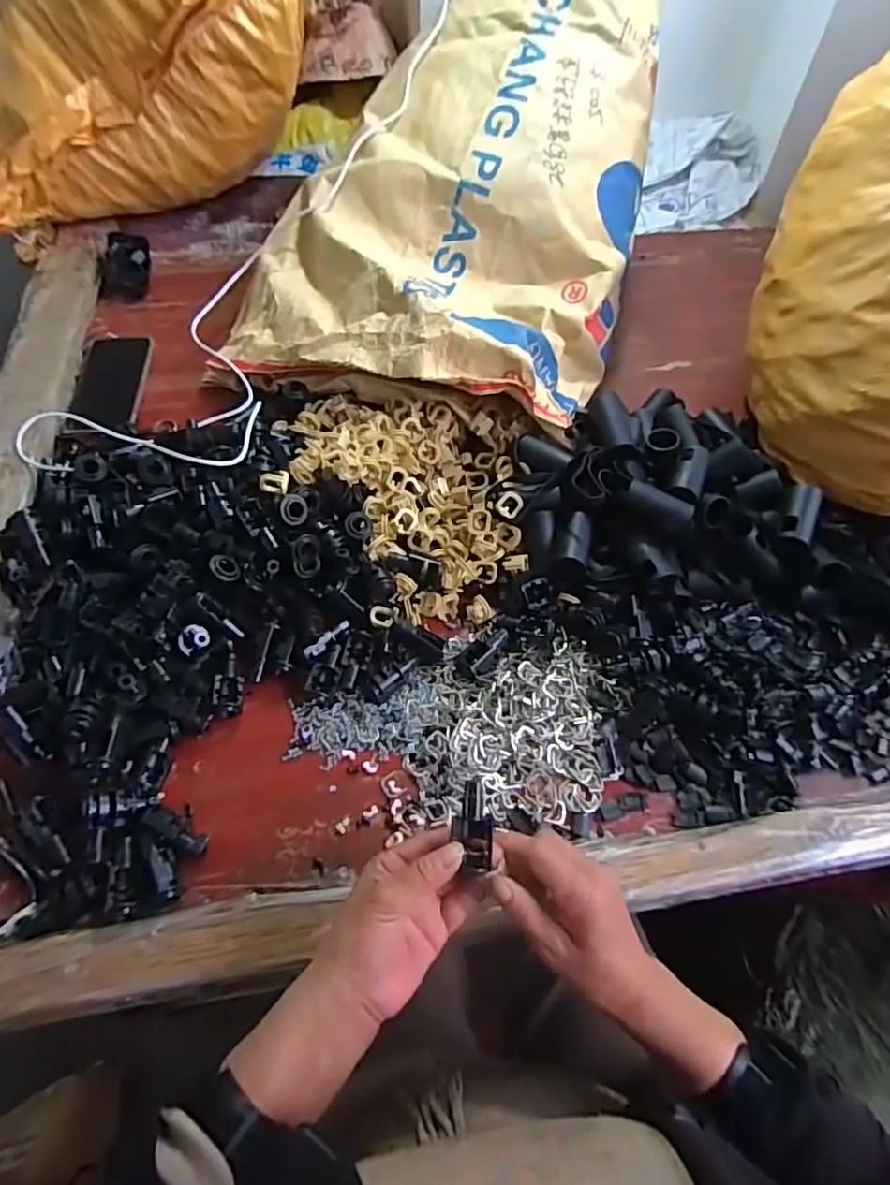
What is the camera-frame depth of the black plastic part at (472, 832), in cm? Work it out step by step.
Edge pixels: (474, 779), (474, 874)
Physical span across the view ≈ 5.9 cm
Span in the image = 874 - 779 = 95 px
Focal length ≈ 600 px
Distance = focal length × physical span / span in the image = 600 × 5.9 / 95 = 37.3 cm
